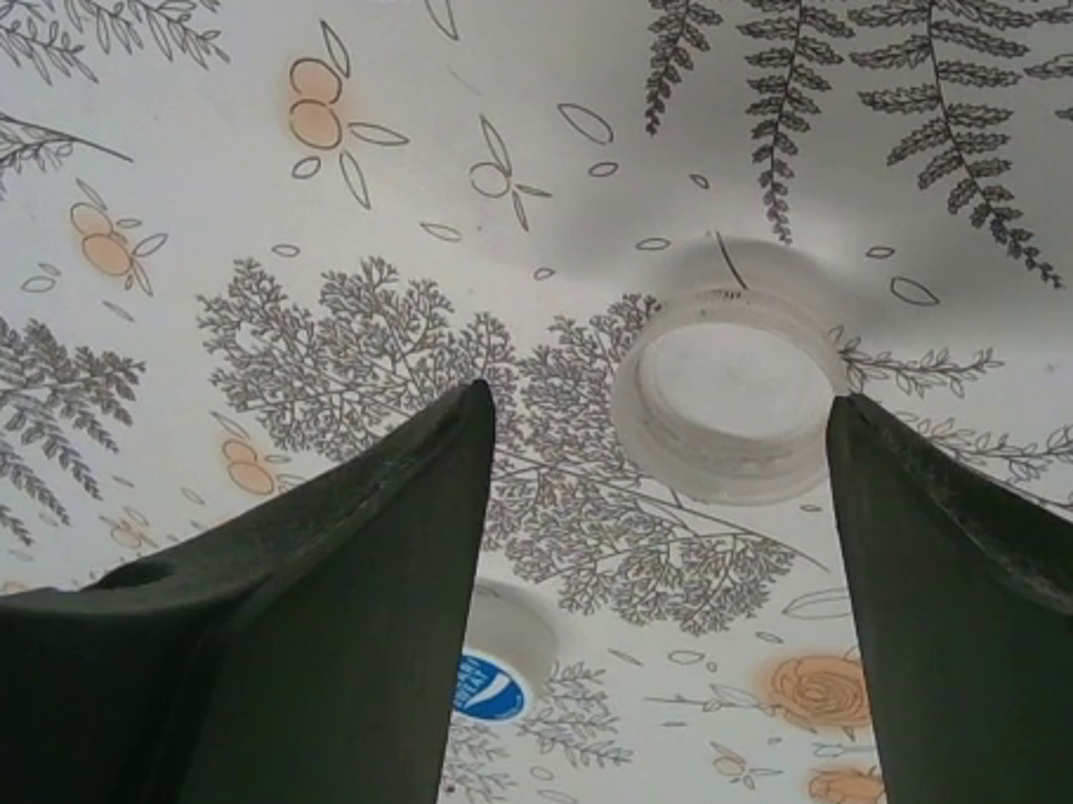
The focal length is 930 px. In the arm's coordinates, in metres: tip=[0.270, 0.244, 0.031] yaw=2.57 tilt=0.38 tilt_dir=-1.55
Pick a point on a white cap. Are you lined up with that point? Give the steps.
White cap: pixel (732, 392)
Spot straight below the gripper: (683, 343)
Error right in the picture ≈ 0.009 m
Error up in the picture ≈ -0.010 m
Picture right, in the arm's axes = (cos(yaw), sin(yaw)) = (cos(2.57), sin(2.57)) = (-0.841, 0.541)
Picture up, in the arm's axes = (-sin(yaw), cos(yaw)) = (-0.541, -0.841)
Move = error right × picture right + error up × picture up = 0.009 × (-0.841, 0.541) + (-0.010) × (-0.541, -0.841) = (-0.002, 0.013) m
New position = tip + move = (0.270, 0.244) + (-0.002, 0.013) = (0.268, 0.257) m
Distance to move = √((-0.002)² + 0.013²) = 0.013 m
Lined up (within 0.02 m)? 0.013 < 0.02, so yes
